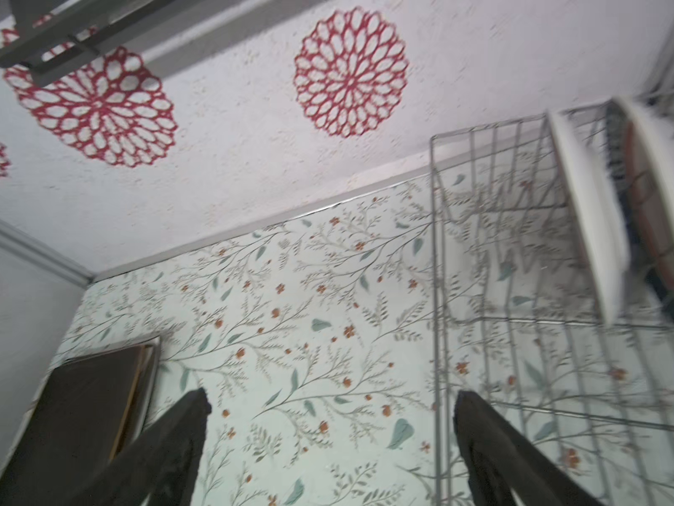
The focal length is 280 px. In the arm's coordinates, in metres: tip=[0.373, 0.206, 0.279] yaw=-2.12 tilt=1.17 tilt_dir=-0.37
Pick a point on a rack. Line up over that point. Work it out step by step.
Rack: at (623, 397)
Going straight down, the gripper lands at: (430, 458)
Gap right in the picture ≈ 0.181 m
Gap up in the picture ≈ 0.038 m
Picture right, in the arm's axes = (cos(yaw), sin(yaw)) = (cos(-2.12), sin(-2.12)) = (-0.522, -0.853)
Picture up, in the arm's axes = (-sin(yaw), cos(yaw)) = (0.853, -0.522)
Move = gap right × picture right + gap up × picture up = 0.181 × (-0.522, -0.853) + 0.038 × (0.853, -0.522) = (-0.062, -0.174) m
Target = tip + move = (0.373, 0.206) + (-0.062, -0.174) = (0.311, 0.032) m
Distance to move = √((-0.062)² + (-0.174)²) = 0.185 m
Lined up to begin with (within 0.02 m)? 0.185 ≥ 0.02, so no
